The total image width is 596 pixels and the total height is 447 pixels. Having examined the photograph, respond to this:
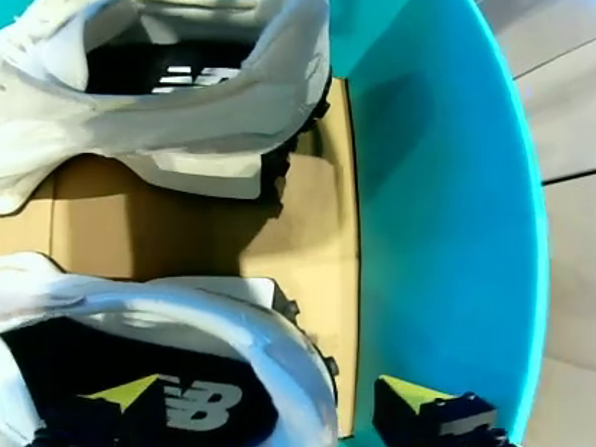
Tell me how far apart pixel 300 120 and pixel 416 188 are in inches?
2.71

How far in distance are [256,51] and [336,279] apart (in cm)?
15.1

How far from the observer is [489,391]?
91 mm

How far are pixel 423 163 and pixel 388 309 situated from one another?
8.6cm

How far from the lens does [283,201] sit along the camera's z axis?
0.653ft

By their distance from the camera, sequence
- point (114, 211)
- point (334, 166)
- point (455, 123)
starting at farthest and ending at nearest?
point (334, 166) > point (114, 211) > point (455, 123)

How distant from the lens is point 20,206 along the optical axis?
0.15 metres

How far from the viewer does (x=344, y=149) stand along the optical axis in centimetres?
21.8

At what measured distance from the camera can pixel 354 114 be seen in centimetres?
21.8

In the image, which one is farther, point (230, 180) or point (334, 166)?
point (334, 166)

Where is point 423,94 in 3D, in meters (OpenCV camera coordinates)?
(0.067, -0.070, 0.143)

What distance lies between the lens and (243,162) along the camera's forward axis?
0.533ft

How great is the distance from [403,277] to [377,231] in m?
0.04

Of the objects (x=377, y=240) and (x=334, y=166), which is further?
(x=334, y=166)

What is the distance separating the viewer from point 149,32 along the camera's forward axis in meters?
0.13

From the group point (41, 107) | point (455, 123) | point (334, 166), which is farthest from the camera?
point (334, 166)

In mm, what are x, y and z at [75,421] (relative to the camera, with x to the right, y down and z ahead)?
(-56, 49, 50)

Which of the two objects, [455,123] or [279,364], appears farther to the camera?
[455,123]

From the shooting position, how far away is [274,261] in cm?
19.1

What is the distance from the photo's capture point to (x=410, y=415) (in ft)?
0.23

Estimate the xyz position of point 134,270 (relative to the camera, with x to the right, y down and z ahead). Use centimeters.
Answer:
(-9.9, 2.6, 16.5)

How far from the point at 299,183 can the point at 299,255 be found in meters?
0.05

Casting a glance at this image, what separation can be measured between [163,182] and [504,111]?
0.18m
